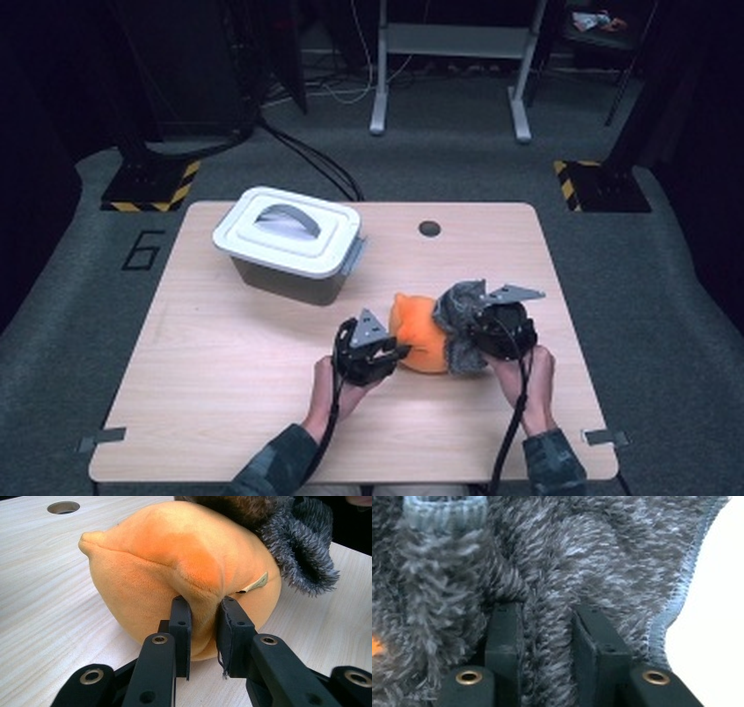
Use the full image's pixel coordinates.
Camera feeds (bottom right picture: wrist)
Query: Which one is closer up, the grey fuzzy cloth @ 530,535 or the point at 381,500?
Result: the point at 381,500
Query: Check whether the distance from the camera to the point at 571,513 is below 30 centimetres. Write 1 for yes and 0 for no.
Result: 1
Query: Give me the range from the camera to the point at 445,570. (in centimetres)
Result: 7.7 centimetres
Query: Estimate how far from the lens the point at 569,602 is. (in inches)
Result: 4.4 inches
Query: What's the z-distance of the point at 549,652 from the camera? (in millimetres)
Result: 96 millimetres
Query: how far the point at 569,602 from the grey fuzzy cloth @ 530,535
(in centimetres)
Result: 2.8 centimetres
